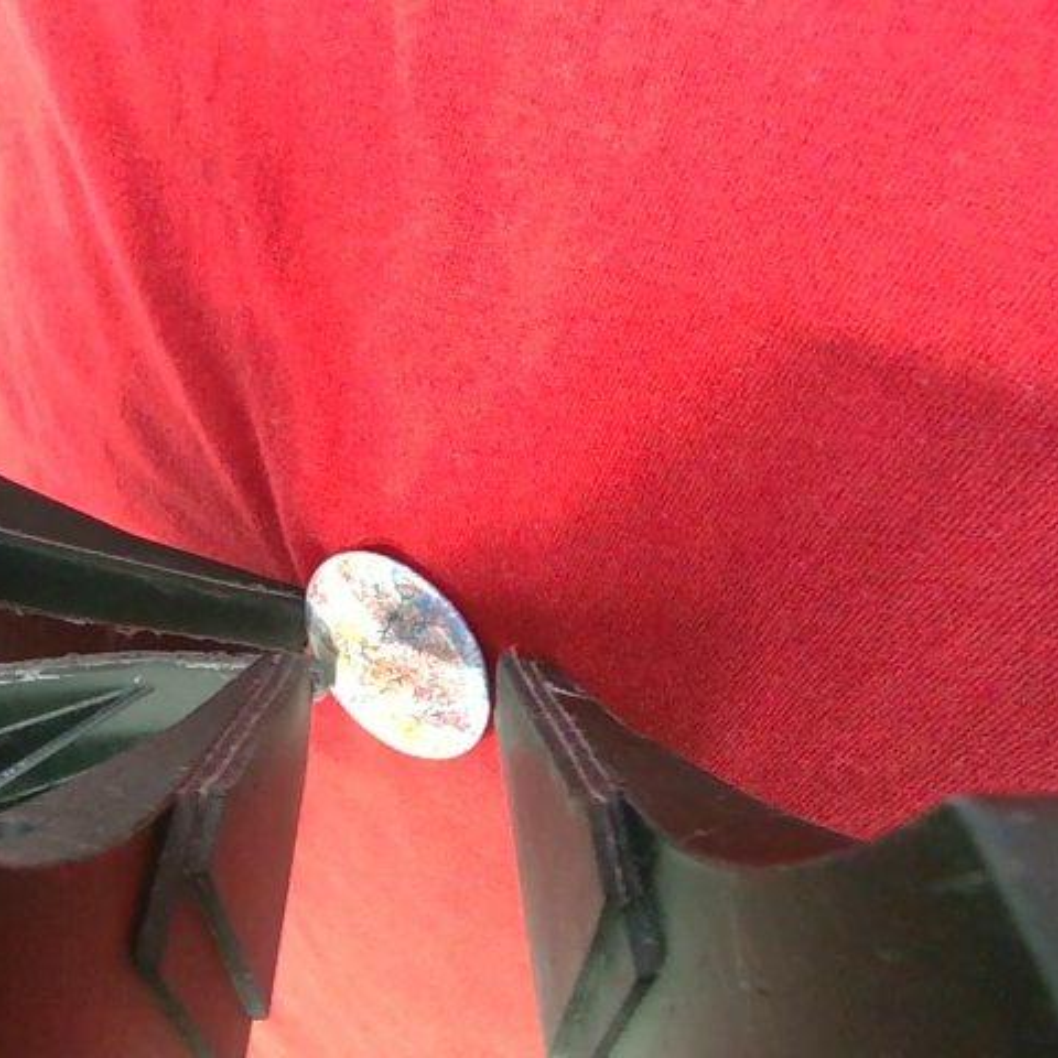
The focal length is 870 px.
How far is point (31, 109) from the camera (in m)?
0.169
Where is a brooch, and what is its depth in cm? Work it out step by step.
Position in the image: (402, 655)
Opposite edges: (315, 574), (480, 739)
Size in pixels = √((480 − 315)² + (739 − 574)²) = 233 px
Actual size ≈ 4.4 cm
Distance from the camera = focal length × actual size / size in pixels = 870 × 4.4 / 233 = 16.4 cm
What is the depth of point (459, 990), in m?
0.214
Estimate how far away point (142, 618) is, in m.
0.166
